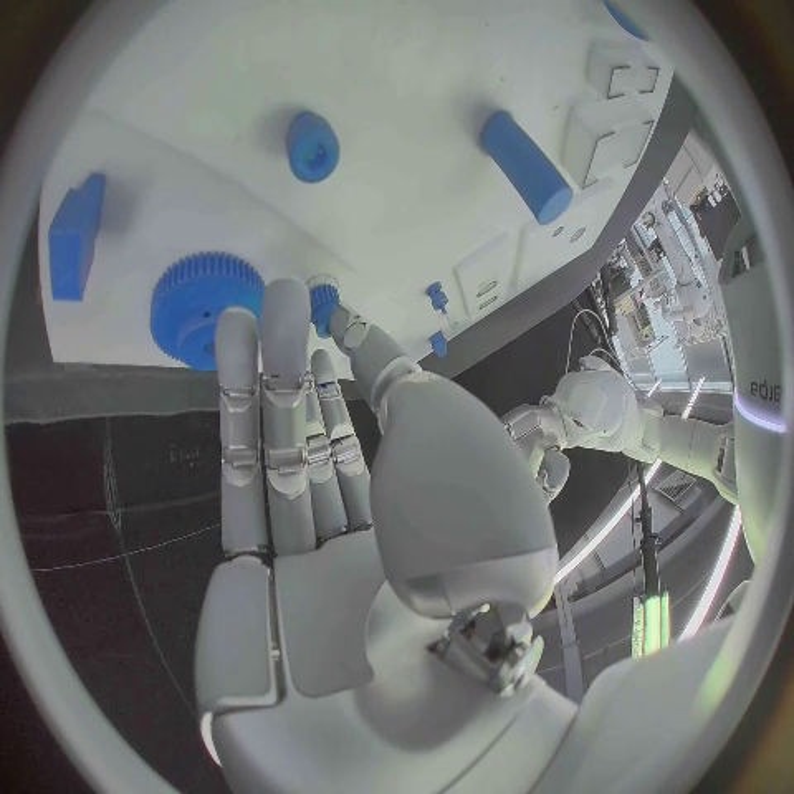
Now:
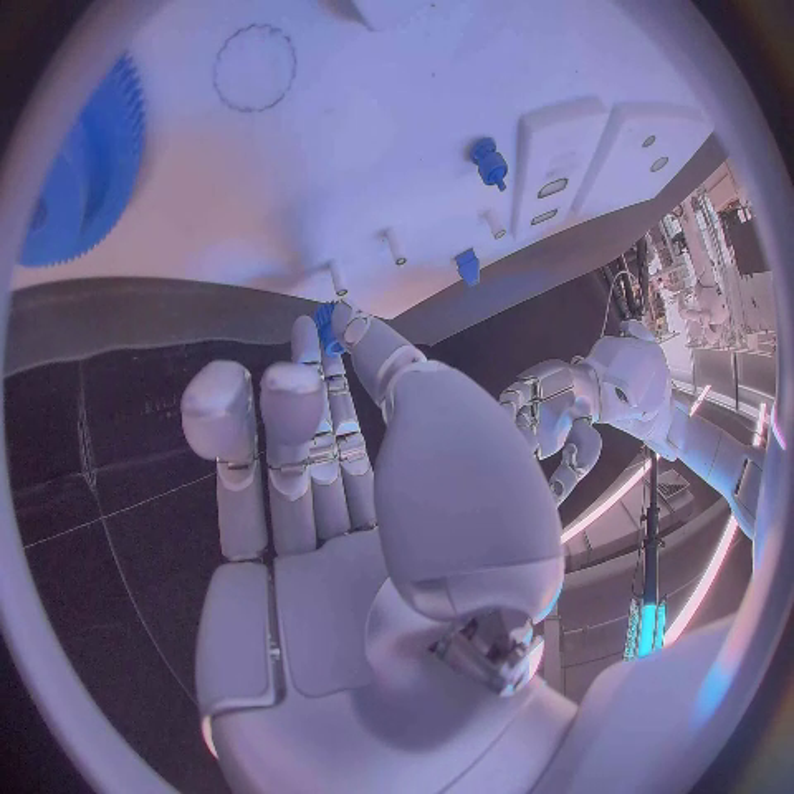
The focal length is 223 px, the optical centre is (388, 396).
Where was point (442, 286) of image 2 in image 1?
[422, 357]
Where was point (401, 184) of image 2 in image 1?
[386, 316]
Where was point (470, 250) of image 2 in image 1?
[439, 332]
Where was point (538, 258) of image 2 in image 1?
[499, 320]
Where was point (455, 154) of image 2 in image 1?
[415, 292]
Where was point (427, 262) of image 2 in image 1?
[408, 346]
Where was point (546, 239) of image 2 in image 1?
[500, 308]
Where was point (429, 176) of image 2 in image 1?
[402, 309]
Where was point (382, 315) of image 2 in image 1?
hidden
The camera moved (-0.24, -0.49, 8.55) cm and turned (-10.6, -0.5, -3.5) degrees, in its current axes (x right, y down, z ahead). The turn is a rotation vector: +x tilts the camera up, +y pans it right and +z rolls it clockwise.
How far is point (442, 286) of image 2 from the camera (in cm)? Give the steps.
In image 1: (422, 357)
Lens distortion: too large to triangulate
Depth by eye: about 25.8 cm
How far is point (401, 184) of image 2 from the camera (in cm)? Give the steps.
In image 1: (386, 316)
Lens distortion: too large to triangulate
Depth by eye: about 9.4 cm
